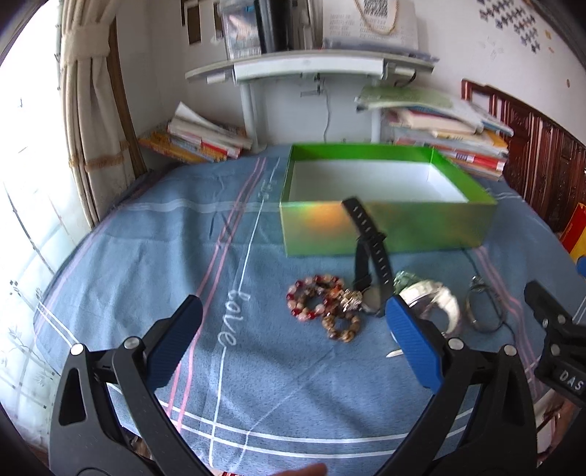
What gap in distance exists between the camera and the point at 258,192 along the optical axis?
1.313ft

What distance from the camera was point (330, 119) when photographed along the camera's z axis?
60.6 centimetres

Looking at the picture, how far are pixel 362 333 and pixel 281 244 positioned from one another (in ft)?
0.492

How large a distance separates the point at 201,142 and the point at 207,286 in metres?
0.420

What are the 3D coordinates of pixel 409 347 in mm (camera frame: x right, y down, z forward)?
(49, 48, 76)

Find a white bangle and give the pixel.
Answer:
[440, 296]

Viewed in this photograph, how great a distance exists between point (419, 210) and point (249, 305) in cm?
20.3

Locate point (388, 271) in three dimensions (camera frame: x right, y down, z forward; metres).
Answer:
(0.081, 0.034, 0.179)

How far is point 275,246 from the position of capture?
0.284 meters

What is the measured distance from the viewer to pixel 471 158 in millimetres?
387

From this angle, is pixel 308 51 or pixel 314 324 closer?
pixel 314 324

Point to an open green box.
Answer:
(385,229)

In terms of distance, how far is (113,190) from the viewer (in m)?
0.421

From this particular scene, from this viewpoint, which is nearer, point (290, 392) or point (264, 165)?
point (290, 392)

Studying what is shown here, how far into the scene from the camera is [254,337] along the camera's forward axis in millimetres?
190

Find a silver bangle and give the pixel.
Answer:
(483, 311)

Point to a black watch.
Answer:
(369,256)

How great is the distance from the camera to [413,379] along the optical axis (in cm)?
13.9

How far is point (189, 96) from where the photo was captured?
0.564 metres

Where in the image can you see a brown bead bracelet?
(340, 324)

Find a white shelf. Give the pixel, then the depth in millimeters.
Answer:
[311,66], 288 millimeters

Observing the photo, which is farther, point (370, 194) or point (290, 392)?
point (370, 194)

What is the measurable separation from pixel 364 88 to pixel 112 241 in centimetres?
62.7
